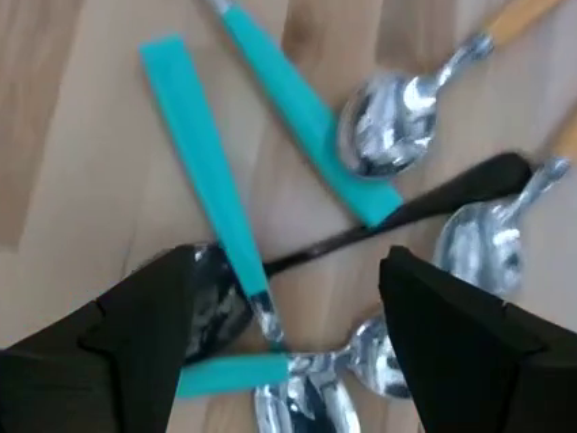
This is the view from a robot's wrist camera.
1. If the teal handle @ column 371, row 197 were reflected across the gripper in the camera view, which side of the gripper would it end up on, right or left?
left
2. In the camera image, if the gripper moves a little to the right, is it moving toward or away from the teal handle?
toward
